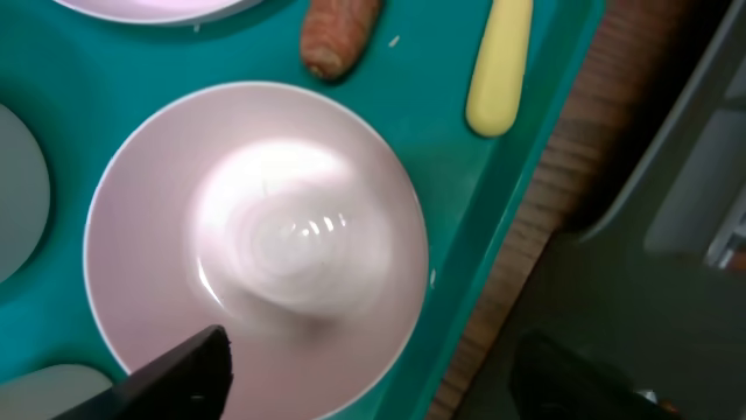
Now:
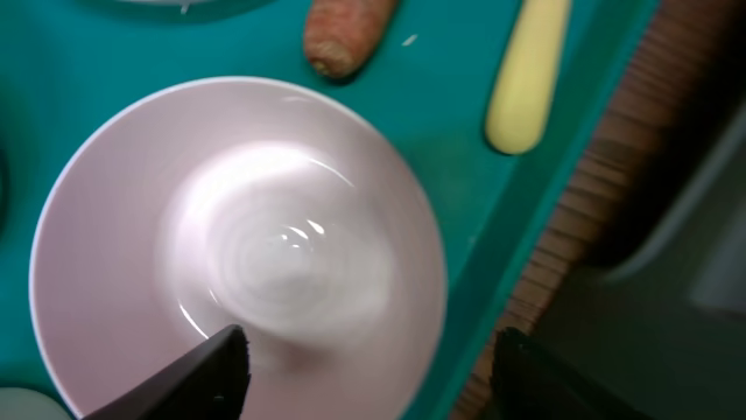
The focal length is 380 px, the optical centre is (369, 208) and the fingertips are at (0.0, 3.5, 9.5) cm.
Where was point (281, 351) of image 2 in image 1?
[295, 322]
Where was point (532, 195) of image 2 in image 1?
[510, 172]
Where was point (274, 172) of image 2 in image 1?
[283, 166]
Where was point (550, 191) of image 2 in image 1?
[526, 168]
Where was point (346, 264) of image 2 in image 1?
[349, 247]
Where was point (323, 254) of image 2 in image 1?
[329, 240]
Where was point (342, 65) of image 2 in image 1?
[333, 68]
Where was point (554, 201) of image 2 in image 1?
[529, 176]
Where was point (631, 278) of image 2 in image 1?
[595, 237]
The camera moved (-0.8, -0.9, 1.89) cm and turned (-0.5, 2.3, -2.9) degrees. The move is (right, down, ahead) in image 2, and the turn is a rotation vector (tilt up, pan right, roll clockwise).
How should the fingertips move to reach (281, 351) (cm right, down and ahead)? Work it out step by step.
In image 1: (295, 322)
Lens distortion: small
Without the rotation = (295, 322) rotated by (0.5, -2.3, 2.9) degrees = (274, 315)
Shift in y = 315 − 351 = -36 px
Pixels from centre = 315 − 208 = 107 px
Depth = (focal length × move down − pixels from centre × move ahead) / shift = (380 × (-0.9) − 107 × 1.89) / (-36) = (-342 − 202.23) / (-36) = -544.23 / (-36) = 15.1 cm
Right of the camera = (x − centre x) × depth / focal length = (281 − 369) × 15.1 / 380 = -3.5 cm
Down from the camera = (y − centre y) × depth / focal length = (351 − 208) × 15.1 / 380 = 5.7 cm
Offset = (right, down, depth) − fingertips = (-3.5, 5.7, 15.1) − (0.0, 3.5, 9.5) = (-3.5, 2.2, 5.6) cm
Would the fingertips close on that exact spot? no
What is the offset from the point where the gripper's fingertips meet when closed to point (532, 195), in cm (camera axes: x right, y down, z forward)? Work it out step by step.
In image 1: (510, 172)
Lens distortion: small
Without the rotation = (510, 172) rotated by (0.5, -2.3, 2.9) degrees = (495, 176)
Shift in x = 495 − 532 = -37 px
Pixels from centre = 495 − 369 = 126 px
Depth = (focal length × move right − pixels from centre × move ahead) / shift = (380 × (-0.8) − 126 × 1.89) / (-37) = (-304 − 238.14) / (-37) = -542.14 / (-37) = 14.7 cm
Right of the camera = (x − centre x) × depth / focal length = (532 − 369) × 14.7 / 380 = 6.3 cm
Down from the camera = (y − centre y) × depth / focal length = (195 − 208) × 14.7 / 380 = -0.5 cm
Offset = (right, down, depth) − fingertips = (6.3, -0.5, 14.7) − (0.0, 3.5, 9.5) = (6.3, -4.0, 5.2) cm
Would the fingertips close on that exact spot? no
